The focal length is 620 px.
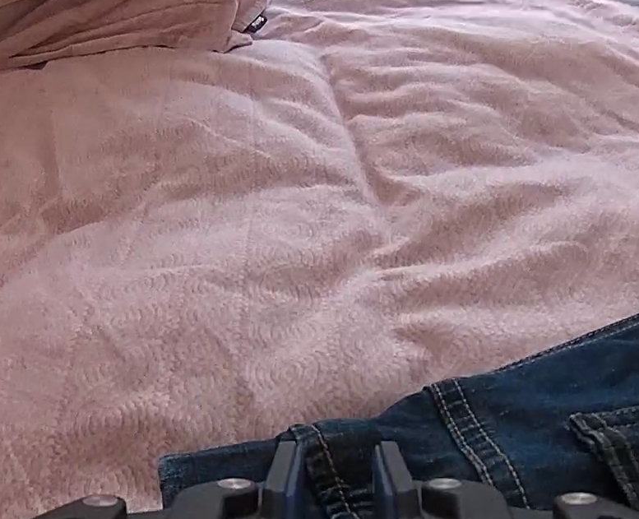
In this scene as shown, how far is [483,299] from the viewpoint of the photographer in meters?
0.265

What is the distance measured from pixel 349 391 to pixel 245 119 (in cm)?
26.0

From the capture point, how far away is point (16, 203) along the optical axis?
1.283 ft

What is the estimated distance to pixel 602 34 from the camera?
507mm

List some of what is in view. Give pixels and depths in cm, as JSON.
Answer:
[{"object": "pink bedspread", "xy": [271, 196], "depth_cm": 35.7}]

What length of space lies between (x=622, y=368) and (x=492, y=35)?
1.258 feet

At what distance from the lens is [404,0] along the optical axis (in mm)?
634

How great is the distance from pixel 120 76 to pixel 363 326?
0.379 meters

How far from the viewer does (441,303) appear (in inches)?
10.57

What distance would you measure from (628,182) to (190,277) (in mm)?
257

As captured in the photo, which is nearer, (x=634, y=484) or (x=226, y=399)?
(x=634, y=484)

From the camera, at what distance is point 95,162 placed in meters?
0.409

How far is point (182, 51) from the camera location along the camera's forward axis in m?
0.558

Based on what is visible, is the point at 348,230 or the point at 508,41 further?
the point at 508,41

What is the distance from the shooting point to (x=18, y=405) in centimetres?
21.6

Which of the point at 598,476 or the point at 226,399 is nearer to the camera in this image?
the point at 598,476

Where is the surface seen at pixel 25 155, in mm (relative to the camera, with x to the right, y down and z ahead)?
(-228, -85, 438)

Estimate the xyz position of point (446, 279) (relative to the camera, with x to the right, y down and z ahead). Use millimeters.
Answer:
(58, 9, 278)
